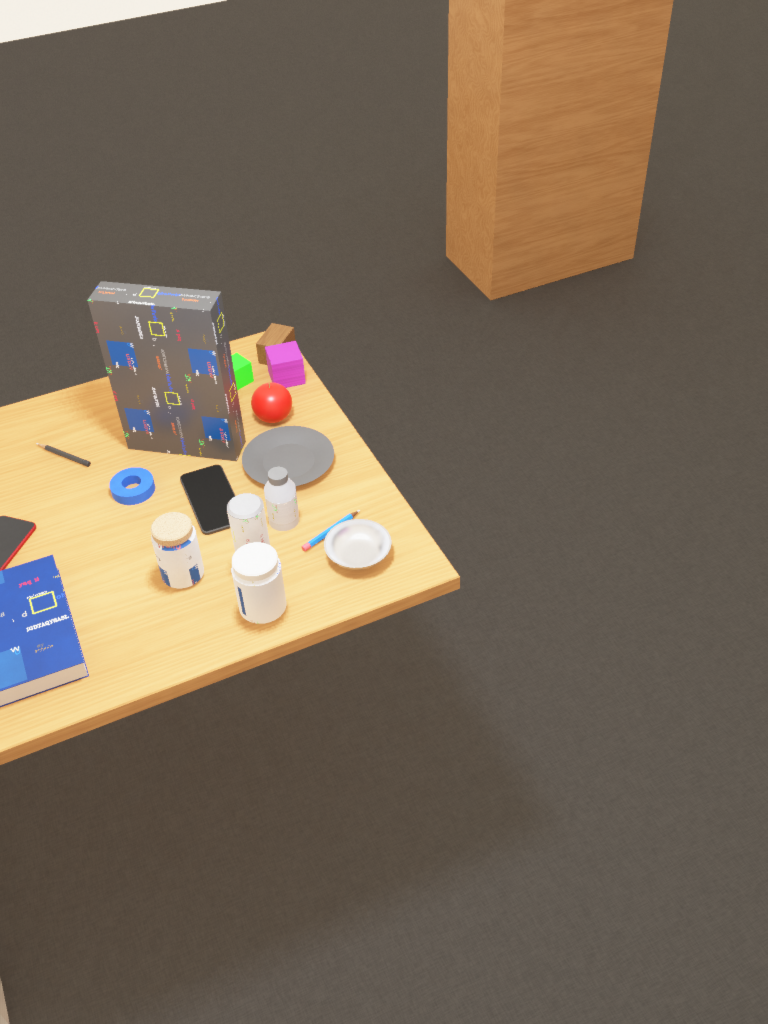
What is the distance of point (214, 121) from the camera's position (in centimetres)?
442.8

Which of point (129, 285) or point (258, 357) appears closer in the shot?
point (129, 285)

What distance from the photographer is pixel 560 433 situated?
288.7 cm

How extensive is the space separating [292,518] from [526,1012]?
0.963 m

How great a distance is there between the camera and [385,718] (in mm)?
2230

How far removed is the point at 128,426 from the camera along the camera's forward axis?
68.51 inches

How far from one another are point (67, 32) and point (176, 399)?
4419 mm

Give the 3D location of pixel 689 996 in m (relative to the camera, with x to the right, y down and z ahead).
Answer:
(0.535, 0.849, 1.799)

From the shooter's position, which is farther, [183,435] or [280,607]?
[183,435]

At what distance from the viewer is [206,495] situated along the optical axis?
1.678m

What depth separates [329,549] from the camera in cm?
157.3

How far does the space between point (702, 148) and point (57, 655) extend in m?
3.589

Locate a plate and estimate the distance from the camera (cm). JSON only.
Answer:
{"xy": [289, 453], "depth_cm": 175.2}

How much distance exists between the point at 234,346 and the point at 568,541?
1.042 metres

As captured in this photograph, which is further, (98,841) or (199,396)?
(98,841)

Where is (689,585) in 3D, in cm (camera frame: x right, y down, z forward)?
(73.6, 17.7, 247.2)

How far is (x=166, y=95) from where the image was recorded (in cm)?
464.1

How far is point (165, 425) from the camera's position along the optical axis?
1.721 m
